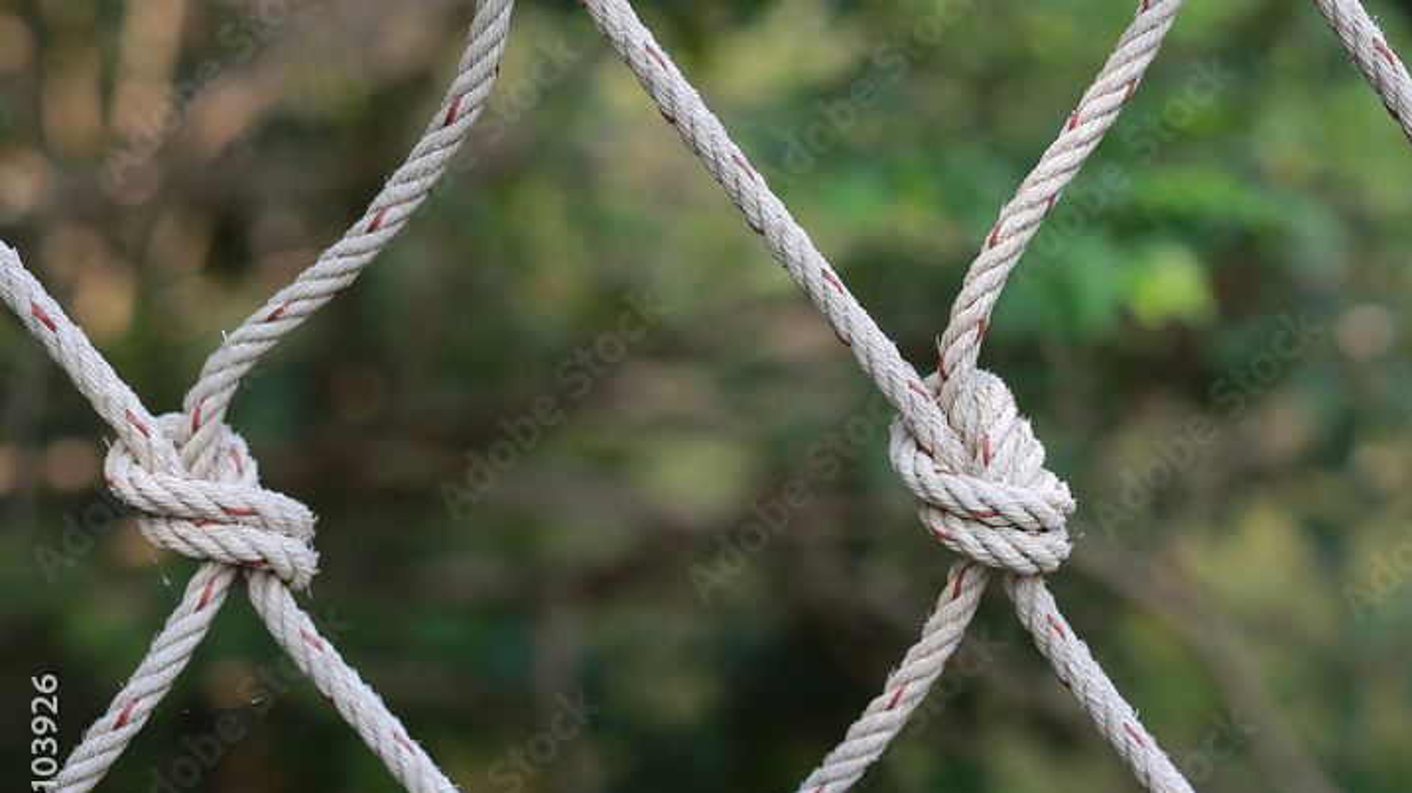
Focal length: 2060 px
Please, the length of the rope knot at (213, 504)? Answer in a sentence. The real-world length of the rope knot at (213, 504) comes to approximately 4.2 cm.
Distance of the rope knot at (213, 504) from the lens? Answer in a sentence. The estimated depth of the rope knot at (213, 504) from the camera is 37.0 cm.
